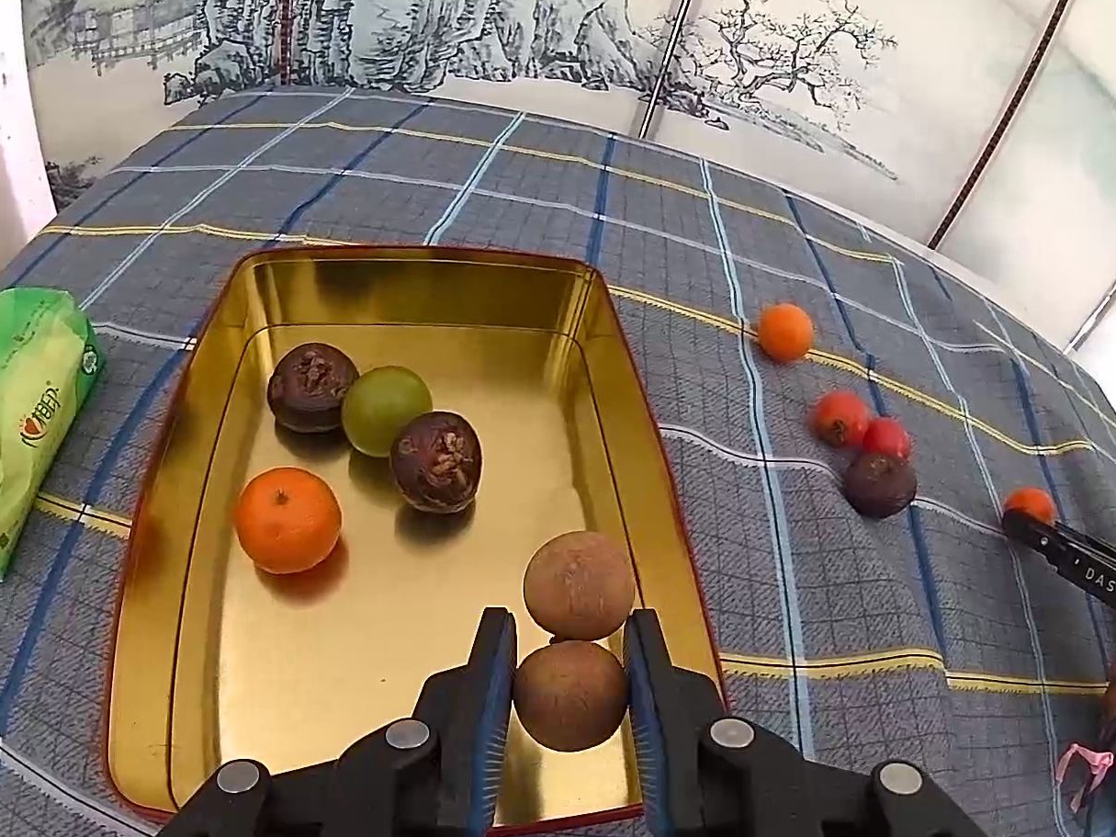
If the hand sits mid-frame, which side of it, right or left, has more room to spare because of the green fruit at column 388, row 394?
right
Looking from the bottom of the picture upward, is the green fruit at column 388, row 394 seen earlier than the brown round fruit at column 567, row 684?
no
Suppose I flip the picture like a mirror. Where does the orange at column 287, row 514 land relative to the brown round fruit at column 567, row 684: right or left?
right
If a gripper meant to grasp the rightmost of the green fruit at column 388, row 394 or the brown round fruit at column 567, row 684 in the image slipped onto the other one, which did it end up grasping?
the green fruit
Suppose another picture is butted against this photo's right edge. Is the plaid cloth at column 908, row 635 nearer that shared border than the opposite edge?
yes
